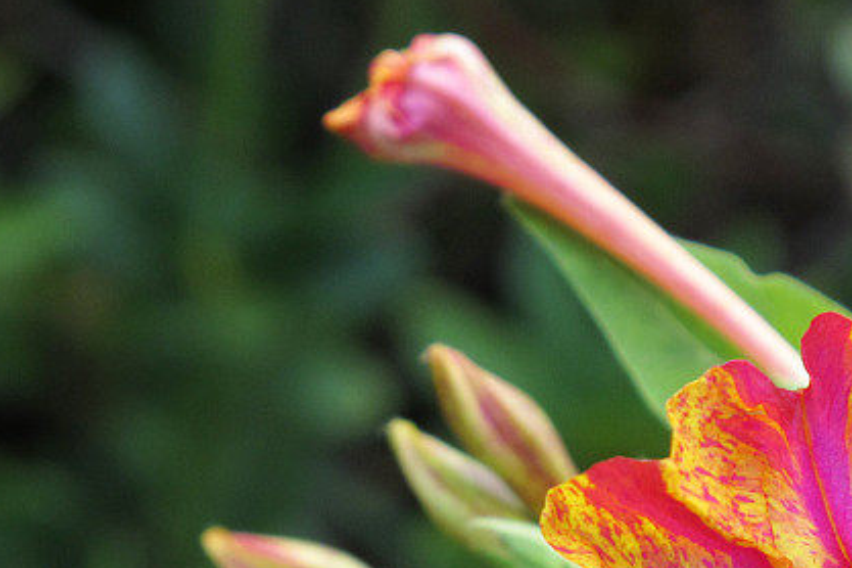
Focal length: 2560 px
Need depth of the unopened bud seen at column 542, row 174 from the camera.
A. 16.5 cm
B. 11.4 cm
B
